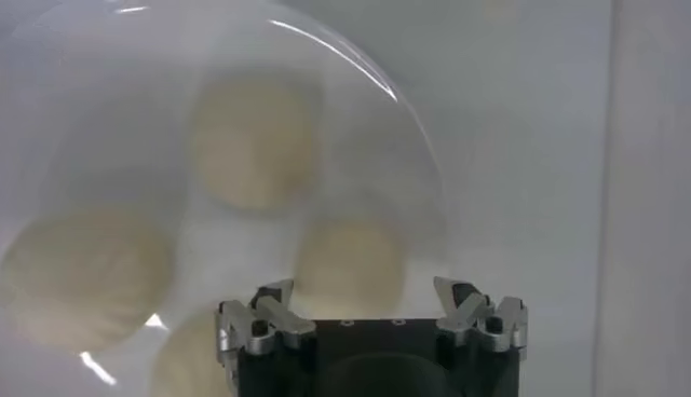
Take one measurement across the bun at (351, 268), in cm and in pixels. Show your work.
Actual size ≈ 8.1 cm
Edge pixels: (296, 268), (404, 268)
Size in the image = 404 - 296 = 108 px
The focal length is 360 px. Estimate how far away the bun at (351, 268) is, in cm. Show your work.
Depth = focal length · actual size / size in the image = 360 · 8.1 / 108 = 27.0 cm
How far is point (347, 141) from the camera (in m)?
0.254
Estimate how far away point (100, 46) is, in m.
0.205
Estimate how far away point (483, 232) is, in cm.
30.3
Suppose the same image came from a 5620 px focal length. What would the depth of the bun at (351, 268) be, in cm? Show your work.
Depth = focal length · actual size / size in the image = 5620 · 8.1 / 108 = 421.5 cm
